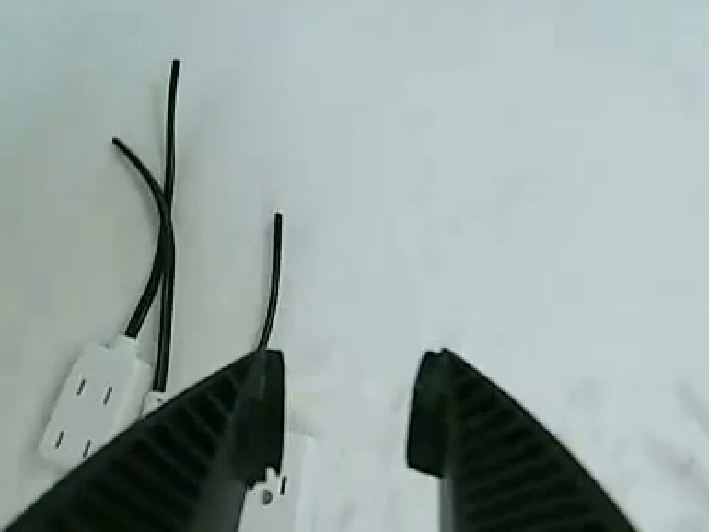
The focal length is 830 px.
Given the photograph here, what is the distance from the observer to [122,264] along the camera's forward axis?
1.227ft

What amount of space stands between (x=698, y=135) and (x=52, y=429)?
11.81 inches

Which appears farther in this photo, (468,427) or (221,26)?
(221,26)

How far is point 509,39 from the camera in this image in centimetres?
38.8

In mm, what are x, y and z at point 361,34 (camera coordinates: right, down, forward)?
(3, -111, 400)

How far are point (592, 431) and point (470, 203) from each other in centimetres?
10.8

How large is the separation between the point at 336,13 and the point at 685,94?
0.542 feet

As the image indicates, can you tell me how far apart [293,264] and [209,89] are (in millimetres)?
102

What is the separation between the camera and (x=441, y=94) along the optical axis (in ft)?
1.26

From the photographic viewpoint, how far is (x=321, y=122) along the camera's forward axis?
386mm

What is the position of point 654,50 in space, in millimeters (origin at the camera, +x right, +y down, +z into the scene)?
(134, -96, 376)

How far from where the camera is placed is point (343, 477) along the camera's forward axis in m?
0.33

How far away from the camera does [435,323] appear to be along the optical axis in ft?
1.14

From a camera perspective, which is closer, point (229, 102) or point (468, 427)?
point (468, 427)

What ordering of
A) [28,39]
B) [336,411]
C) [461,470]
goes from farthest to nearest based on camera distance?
[28,39] → [336,411] → [461,470]

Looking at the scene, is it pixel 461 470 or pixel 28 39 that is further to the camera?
pixel 28 39

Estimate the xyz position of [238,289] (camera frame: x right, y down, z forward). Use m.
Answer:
(-0.051, 0.011, 0.362)

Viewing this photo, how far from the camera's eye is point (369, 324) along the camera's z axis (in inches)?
13.75

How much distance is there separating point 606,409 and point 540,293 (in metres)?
0.05

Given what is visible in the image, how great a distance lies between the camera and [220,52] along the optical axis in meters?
0.41

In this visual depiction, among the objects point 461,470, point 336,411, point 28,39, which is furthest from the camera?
point 28,39

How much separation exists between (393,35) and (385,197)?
8.4 centimetres

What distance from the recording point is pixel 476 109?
37.8cm
